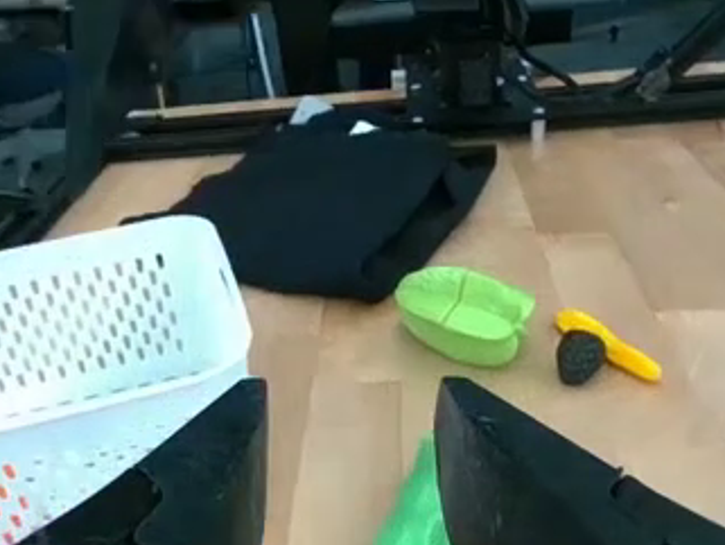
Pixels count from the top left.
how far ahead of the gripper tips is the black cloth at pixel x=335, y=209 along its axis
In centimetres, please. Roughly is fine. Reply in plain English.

The gripper's remaining advance to be level with the black cloth at pixel x=335, y=209 is 42 centimetres.

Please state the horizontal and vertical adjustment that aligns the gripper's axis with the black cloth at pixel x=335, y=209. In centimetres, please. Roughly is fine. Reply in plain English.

To center the black cloth at pixel x=335, y=209 on the tool axis, the gripper moves 2 centimetres right and 7 centimetres down.

